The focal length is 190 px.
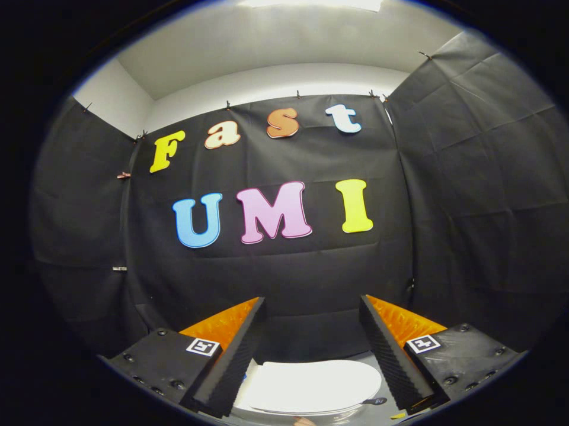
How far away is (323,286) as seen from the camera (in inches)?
33.43

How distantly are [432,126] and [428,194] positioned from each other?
44.0 cm

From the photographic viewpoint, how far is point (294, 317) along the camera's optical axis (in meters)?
0.825

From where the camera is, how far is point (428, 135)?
0.749 metres

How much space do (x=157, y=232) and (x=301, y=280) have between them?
0.876 metres

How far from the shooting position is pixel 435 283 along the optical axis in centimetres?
70.0

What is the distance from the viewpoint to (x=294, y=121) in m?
1.126

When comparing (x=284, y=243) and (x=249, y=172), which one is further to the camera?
(x=249, y=172)

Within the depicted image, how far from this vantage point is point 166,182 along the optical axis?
106.3 centimetres

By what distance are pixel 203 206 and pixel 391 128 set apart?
50.08 inches

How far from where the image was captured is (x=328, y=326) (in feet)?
2.629

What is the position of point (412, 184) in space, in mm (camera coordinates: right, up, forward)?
(701, 191, 903)

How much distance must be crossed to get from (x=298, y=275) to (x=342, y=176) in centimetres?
63.0

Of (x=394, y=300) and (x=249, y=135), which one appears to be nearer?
(x=394, y=300)

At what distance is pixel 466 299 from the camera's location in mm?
484

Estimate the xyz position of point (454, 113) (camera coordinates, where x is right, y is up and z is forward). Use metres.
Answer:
(0.787, 0.585, 0.535)

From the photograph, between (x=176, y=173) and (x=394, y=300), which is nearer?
(x=394, y=300)
